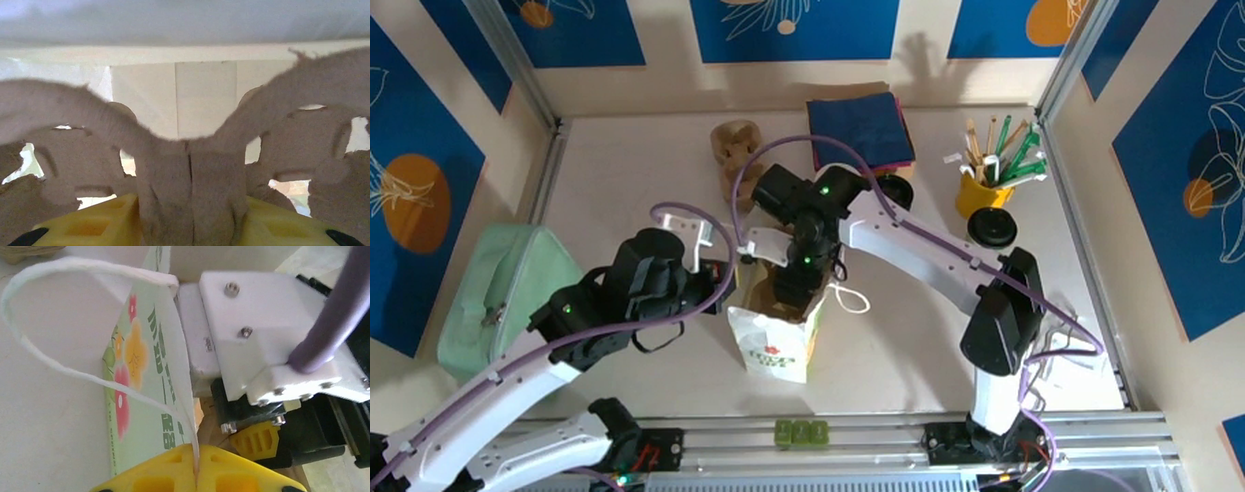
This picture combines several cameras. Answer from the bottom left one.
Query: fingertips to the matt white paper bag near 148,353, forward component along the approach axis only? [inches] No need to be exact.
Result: 3 in
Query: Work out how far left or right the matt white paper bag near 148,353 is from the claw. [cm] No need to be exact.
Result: 3 cm to the left
